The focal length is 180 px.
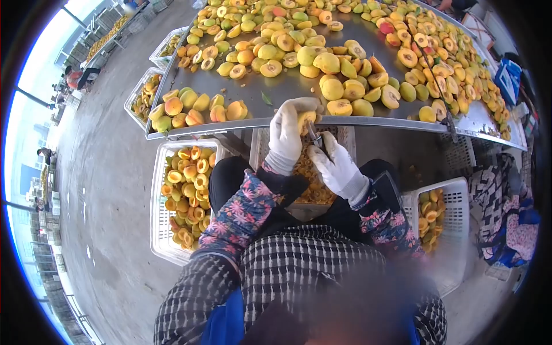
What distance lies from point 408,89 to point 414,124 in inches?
5.21

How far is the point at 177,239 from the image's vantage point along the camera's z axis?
72.9 cm

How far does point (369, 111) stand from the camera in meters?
0.403

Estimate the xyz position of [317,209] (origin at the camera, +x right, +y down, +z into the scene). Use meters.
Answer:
(0.193, 0.182, 0.782)

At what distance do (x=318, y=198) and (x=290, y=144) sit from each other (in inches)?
20.49

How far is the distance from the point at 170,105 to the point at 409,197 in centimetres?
88.4

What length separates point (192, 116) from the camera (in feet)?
1.535

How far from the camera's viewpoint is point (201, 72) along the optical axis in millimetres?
582

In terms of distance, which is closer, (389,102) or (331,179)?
(331,179)

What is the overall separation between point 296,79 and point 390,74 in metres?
0.337

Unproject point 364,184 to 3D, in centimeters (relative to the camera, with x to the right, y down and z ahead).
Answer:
(15.2, 2.5, 27.5)

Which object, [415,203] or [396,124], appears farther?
[415,203]

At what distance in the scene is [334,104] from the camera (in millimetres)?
421

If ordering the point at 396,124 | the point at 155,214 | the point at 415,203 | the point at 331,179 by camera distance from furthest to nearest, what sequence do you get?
the point at 155,214 > the point at 415,203 > the point at 396,124 > the point at 331,179

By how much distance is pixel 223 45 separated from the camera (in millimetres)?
563

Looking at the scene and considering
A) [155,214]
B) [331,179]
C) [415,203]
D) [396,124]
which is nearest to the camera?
[331,179]

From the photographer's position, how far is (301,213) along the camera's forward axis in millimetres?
807

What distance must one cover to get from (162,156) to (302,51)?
0.732m

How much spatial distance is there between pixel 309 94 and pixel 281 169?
32.5 centimetres

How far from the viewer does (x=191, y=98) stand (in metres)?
0.493

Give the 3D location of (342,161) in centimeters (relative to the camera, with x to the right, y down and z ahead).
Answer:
(10.9, -1.4, 27.5)

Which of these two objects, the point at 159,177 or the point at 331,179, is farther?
the point at 159,177

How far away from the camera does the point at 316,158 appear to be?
11.42 inches
